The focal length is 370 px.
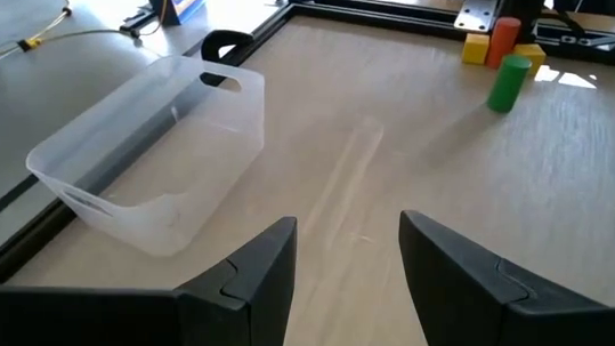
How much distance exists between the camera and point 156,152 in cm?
42.0

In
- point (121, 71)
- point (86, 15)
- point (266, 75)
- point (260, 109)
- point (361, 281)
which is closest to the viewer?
point (361, 281)

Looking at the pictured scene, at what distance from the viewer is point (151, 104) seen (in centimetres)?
41.8

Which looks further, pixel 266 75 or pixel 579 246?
pixel 266 75

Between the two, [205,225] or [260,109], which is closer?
[205,225]

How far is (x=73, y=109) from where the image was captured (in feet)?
6.315

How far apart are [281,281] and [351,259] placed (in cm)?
25.3

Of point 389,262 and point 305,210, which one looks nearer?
point 389,262

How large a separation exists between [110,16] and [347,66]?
2.894 m

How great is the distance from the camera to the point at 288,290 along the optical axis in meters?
0.087

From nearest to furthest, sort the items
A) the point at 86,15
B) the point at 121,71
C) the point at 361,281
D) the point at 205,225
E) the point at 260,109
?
the point at 361,281, the point at 205,225, the point at 260,109, the point at 121,71, the point at 86,15

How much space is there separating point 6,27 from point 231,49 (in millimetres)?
3089

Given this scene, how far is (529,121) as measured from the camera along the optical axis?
1.438 ft

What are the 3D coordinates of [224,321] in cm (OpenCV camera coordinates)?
(-1.0, 1.8, 4.4)

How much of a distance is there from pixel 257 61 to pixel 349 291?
387 mm

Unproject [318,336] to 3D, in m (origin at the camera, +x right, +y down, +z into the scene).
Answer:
(0.008, 0.122, 0.278)

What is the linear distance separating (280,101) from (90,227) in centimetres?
26.4

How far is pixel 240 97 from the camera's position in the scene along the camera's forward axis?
40.3 cm

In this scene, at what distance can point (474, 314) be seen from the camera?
67mm

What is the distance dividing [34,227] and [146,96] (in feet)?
0.558

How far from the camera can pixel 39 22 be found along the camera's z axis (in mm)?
2708

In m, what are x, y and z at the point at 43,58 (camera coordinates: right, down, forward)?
(-1.703, -0.737, 2.327)

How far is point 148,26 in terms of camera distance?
2.602 meters
